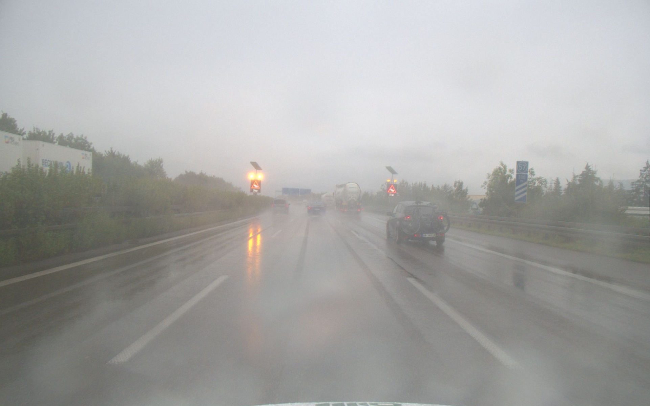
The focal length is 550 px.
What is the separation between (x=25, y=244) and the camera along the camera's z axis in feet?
39.7

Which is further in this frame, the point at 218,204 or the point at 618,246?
the point at 218,204

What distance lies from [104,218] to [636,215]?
22.4 metres

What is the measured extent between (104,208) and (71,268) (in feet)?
19.7

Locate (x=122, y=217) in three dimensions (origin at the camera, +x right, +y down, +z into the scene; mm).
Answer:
(-7385, 503, 20062)

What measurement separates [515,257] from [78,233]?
75.0 feet

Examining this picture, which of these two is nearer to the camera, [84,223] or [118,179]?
[84,223]

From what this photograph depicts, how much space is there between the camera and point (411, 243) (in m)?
19.3

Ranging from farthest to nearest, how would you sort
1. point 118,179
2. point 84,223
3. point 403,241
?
1. point 118,179
2. point 403,241
3. point 84,223

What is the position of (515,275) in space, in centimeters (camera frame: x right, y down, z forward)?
(1043, 381, 2997)

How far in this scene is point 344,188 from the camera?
6416cm

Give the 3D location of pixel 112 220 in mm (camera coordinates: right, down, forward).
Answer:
(-6589, 531, 17049)

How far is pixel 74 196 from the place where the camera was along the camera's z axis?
583 inches

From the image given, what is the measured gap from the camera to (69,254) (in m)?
14.2

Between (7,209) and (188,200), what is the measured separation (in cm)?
1791

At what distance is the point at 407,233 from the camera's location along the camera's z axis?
19.1 metres

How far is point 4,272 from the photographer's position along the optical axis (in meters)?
11.3

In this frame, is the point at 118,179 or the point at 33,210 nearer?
the point at 33,210

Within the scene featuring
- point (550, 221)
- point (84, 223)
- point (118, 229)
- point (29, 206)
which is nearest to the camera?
point (29, 206)

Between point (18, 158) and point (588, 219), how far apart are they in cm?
2987

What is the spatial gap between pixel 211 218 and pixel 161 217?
1053cm

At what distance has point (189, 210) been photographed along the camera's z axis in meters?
28.3

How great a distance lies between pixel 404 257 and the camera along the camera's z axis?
1888 centimetres
